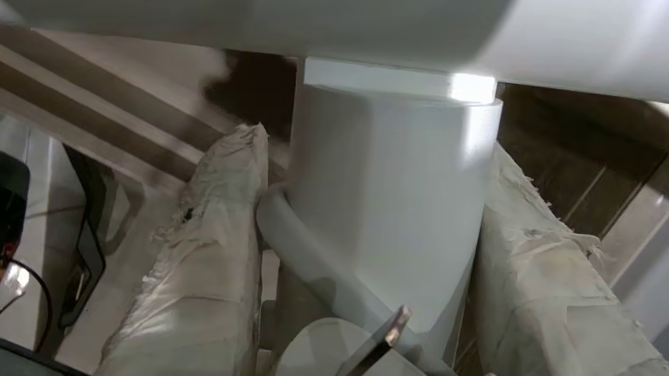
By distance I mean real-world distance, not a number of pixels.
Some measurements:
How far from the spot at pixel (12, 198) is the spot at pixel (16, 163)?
Roughly 5.5 cm

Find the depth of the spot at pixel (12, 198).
Roughly 77.7 cm

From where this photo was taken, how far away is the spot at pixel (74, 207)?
Roughly 84.7 cm

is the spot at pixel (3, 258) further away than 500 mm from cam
Yes

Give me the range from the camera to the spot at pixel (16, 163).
Roughly 75.9 cm

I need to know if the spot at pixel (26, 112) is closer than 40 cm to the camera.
No

